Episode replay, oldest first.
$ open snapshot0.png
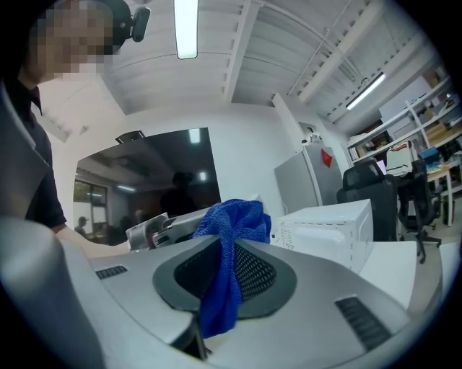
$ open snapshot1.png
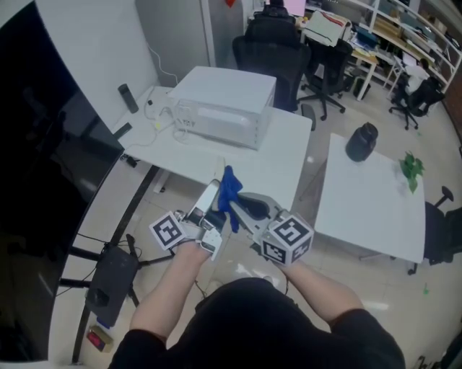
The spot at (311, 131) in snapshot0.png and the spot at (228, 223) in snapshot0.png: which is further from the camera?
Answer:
spot at (311, 131) in snapshot0.png
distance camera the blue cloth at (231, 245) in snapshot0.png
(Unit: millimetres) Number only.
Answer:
104
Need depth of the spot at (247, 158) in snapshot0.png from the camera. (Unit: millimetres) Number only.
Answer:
1305
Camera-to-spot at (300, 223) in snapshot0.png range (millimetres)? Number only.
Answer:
447
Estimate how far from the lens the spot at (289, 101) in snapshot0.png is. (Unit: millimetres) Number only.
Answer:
1498
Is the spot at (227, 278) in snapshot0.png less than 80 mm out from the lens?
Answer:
Nope.
